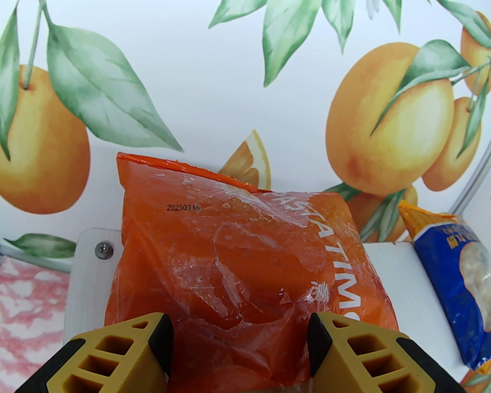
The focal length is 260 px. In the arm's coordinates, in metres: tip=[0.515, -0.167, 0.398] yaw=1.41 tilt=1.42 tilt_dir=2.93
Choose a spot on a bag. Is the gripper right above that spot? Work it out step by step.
Bag: pixel (442, 248)
Spot straight below the gripper: (201, 351)
Error right in the picture: about 0.265 m
Error up in the picture: about 0.088 m
Picture right, in the arm's axes = (cos(yaw), sin(yaw)) = (cos(1.41), sin(1.41)) = (0.160, 0.987)
Picture up, in the arm's axes = (-sin(yaw), cos(yaw)) = (-0.987, 0.160)
Move = error right * picture right + error up * picture up = 0.265 * (0.160, 0.987) + 0.088 * (-0.987, 0.160) = (-0.044, 0.276) m
New position = tip + move = (0.515, -0.167) + (-0.044, 0.276) = (0.471, 0.109) m
Distance to move = sqrt((-0.044)^2 + 0.276^2) = 0.279 m
Lined up (within 0.02 m)? 0.279 >= 0.02, so no
